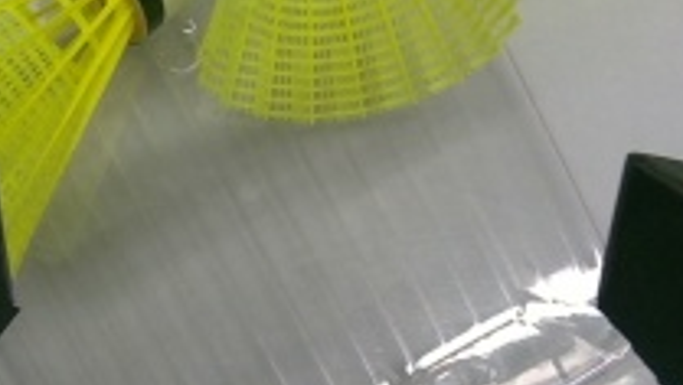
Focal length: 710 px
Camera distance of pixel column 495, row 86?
Pixel column 495, row 86 sits about 19.0 cm away.

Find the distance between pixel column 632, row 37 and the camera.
Roughly 19.9 cm.

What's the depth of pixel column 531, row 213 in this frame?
19.1 cm.

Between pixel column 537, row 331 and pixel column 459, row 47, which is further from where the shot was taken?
Pixel column 537, row 331 is deeper.

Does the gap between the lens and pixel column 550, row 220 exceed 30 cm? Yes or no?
No.

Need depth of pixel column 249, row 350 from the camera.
17.4 cm or so.

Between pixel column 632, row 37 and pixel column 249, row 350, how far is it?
It's about 13.1 cm.

